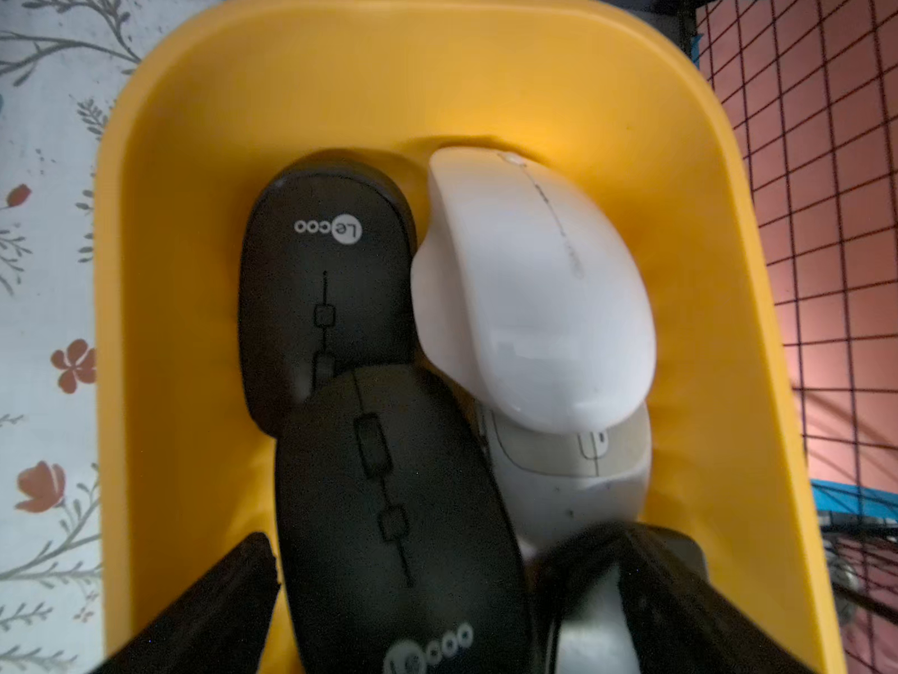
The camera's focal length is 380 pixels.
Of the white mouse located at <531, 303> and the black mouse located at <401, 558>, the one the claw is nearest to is the black mouse.
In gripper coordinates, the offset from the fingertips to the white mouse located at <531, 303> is 2.3 cm to the right, 5.1 cm up and 2.8 cm forward.
